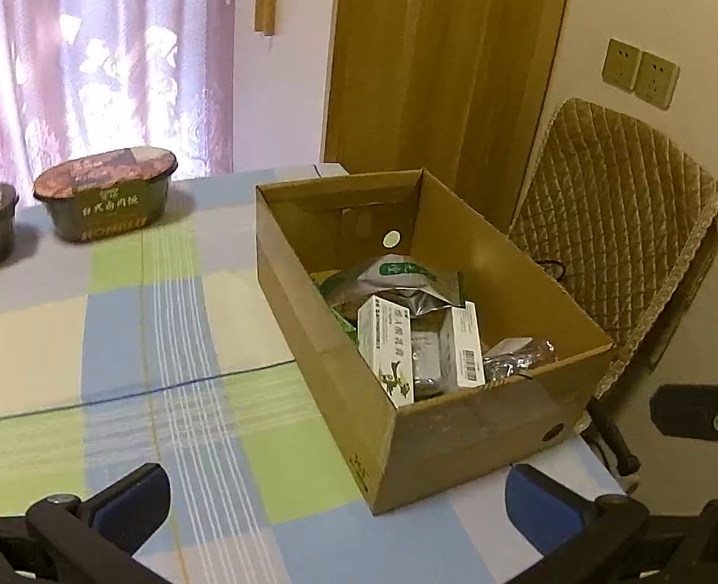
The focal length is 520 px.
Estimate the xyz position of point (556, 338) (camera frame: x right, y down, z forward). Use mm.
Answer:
(183, 40, 451)

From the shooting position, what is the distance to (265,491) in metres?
0.394

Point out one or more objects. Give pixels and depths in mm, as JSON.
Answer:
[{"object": "checked tablecloth", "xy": [26, 344], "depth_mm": 487}]

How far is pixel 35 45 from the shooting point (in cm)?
118.2

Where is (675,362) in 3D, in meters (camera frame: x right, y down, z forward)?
(0.595, 0.117, 0.828)

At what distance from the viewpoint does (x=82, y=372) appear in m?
0.469

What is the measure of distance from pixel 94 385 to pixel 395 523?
1.039 ft

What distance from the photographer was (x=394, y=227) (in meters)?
0.651

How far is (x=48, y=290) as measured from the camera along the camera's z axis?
56.4 cm

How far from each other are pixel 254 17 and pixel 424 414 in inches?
43.86

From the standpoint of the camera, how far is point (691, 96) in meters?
0.704

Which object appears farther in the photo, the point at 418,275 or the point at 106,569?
the point at 418,275

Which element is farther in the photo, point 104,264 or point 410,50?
point 410,50

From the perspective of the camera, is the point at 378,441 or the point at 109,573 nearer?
the point at 109,573

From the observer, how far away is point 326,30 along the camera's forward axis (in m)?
0.803

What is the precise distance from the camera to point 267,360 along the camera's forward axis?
51.6 centimetres

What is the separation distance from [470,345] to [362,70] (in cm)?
58.7

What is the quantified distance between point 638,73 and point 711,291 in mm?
413
